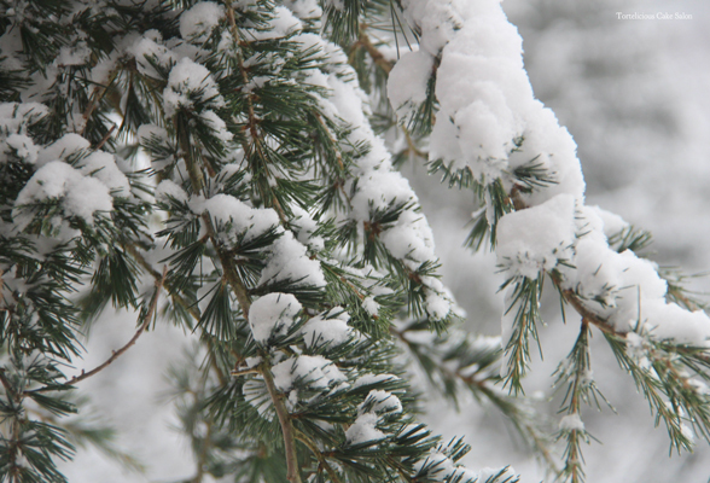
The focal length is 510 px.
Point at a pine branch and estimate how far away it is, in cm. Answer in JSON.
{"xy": [121, 350], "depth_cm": 36.9}
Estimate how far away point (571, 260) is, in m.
0.27
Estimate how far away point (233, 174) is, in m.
0.36
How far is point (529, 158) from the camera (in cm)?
28.1
